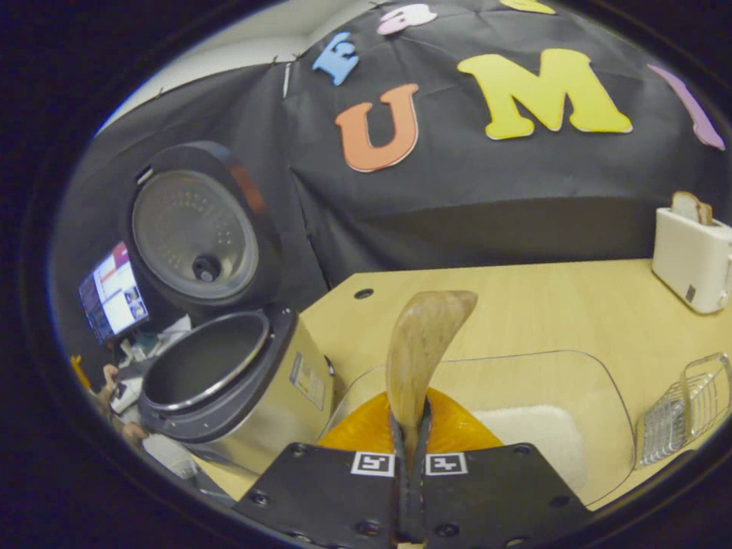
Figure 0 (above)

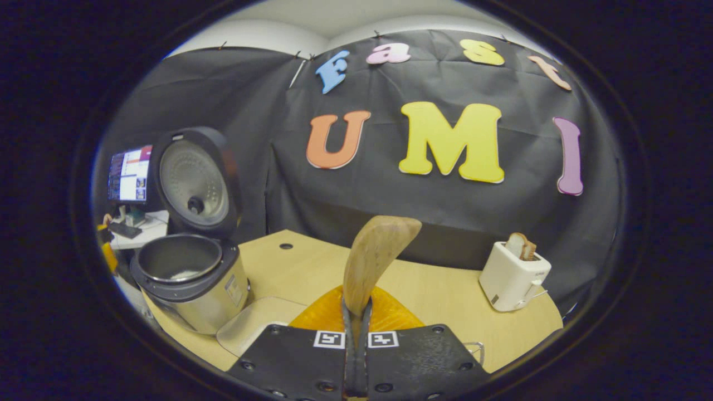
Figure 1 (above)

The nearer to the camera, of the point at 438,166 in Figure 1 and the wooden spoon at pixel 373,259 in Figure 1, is the wooden spoon at pixel 373,259 in Figure 1.
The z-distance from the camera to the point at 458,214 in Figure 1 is five hundred seventeen millimetres.
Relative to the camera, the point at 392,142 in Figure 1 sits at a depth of six hundred sixteen millimetres.
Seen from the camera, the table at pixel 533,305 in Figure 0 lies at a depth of three hundred sixty-five millimetres.
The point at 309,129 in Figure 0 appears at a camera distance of eight hundred thirty-two millimetres.
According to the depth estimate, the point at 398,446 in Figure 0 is seventy-three millimetres from the camera.
